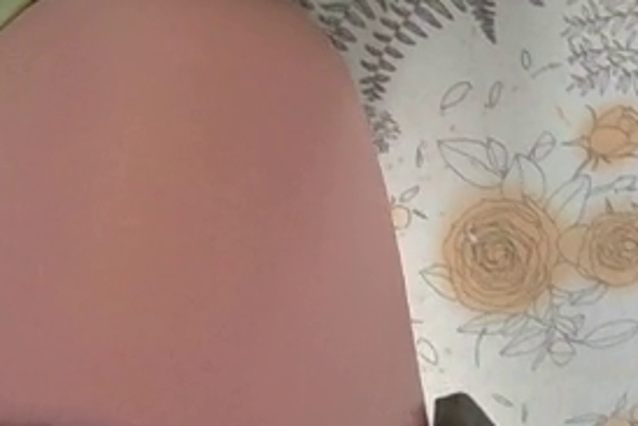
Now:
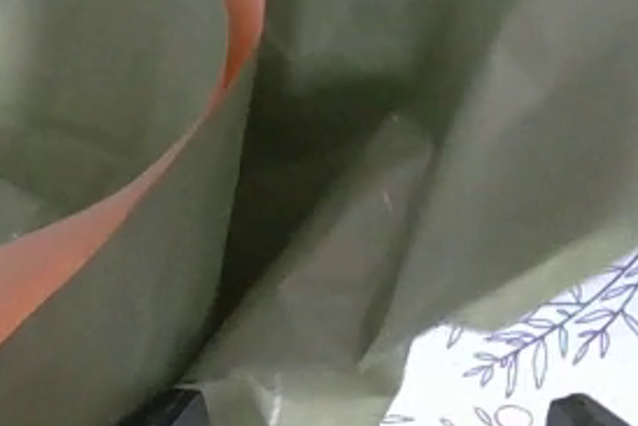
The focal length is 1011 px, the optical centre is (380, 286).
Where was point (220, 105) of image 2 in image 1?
out of view
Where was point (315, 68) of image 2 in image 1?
out of view
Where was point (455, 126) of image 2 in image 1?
out of view
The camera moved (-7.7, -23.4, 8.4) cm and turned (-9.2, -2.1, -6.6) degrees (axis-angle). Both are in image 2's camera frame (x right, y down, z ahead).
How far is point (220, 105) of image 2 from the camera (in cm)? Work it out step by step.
Same point in image 1: out of view, so can't triangulate
Depth by eye ≈ 13.6 cm
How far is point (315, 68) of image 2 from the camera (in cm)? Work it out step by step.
Same point in image 1: out of view, so can't triangulate
Depth by eye ≈ 17.9 cm
